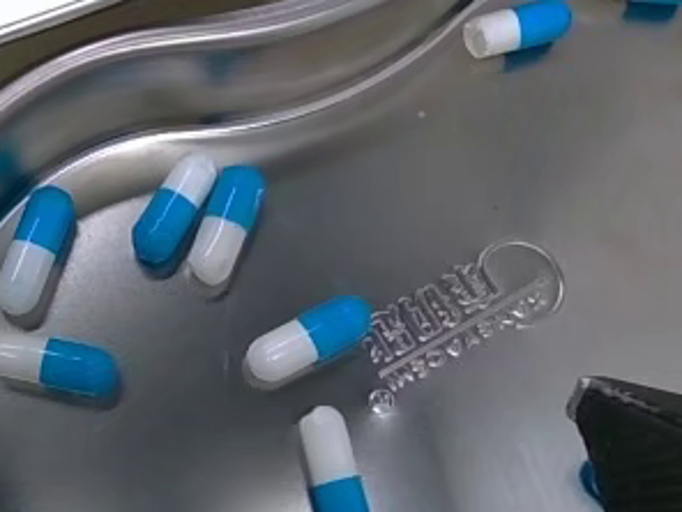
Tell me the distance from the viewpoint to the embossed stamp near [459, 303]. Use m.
0.152
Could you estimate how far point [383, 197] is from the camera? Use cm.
15.5
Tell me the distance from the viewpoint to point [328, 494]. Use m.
0.136
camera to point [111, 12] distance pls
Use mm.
147
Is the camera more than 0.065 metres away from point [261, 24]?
Yep
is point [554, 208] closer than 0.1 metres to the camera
Nope
